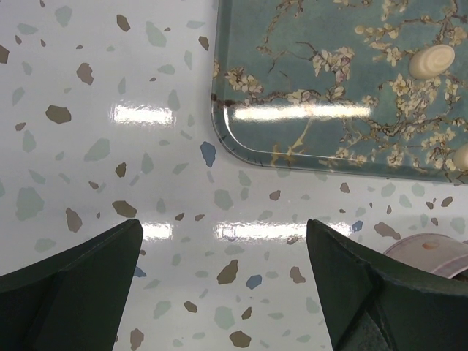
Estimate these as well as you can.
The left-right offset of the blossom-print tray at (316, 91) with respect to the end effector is 0.076 meters to the right.
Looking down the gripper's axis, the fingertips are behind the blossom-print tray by 0.138 meters.
